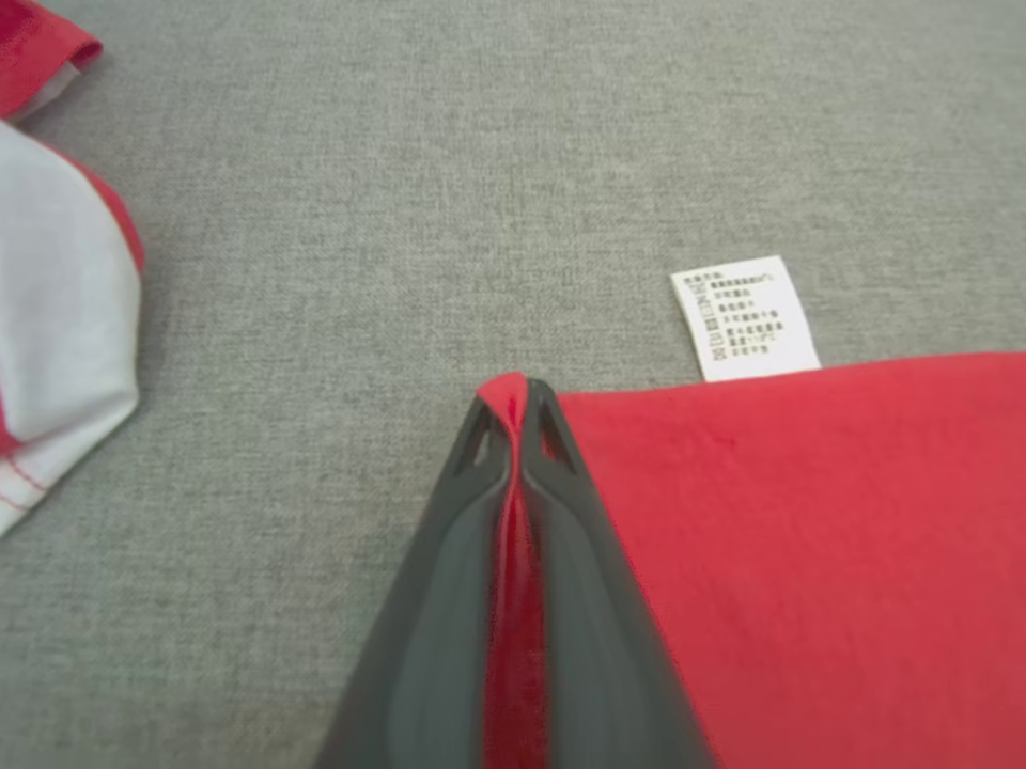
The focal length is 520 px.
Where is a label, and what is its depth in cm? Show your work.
Position in the image: (745, 318)
Edges: (727, 263), (763, 375)
Size in the image = √((763 - 727)² + (375 - 263)²) = 118 px
True size ≈ 2.7 cm
Distance from the camera = focal length · true size / size in the image = 520 · 2.7 / 118 = 11.9 cm
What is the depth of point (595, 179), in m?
0.128
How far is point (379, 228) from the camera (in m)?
0.124
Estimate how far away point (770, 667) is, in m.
0.090
